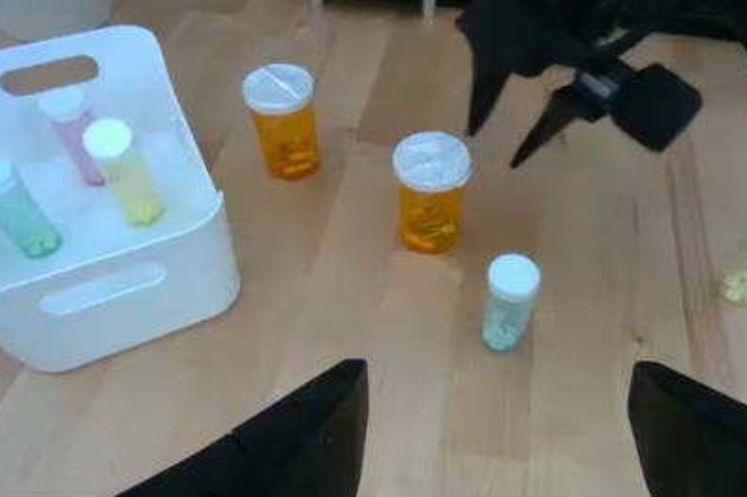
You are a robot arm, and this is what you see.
The photo shows the white cap at (430, 158), relative to the pale yellow medicine bottle at (109, 143), on the right.
In the image, the sideways direction away from the white bin at (134, 280) for the gripper is right.
The direction the pink bottle at (64, 107) must move sideways to be horizontally centred in the image is right.
Along the image's vertical axis, the pink bottle at (64, 107) is displaced from the white bin at (134, 280) in this direction: up.
In image terms, the vertical direction the white bin at (134, 280) must move to reach the white cap at (430, 158) is up.
In image terms, the vertical direction the pale yellow medicine bottle at (109, 143) must move to reach the white bin at (134, 280) is down.
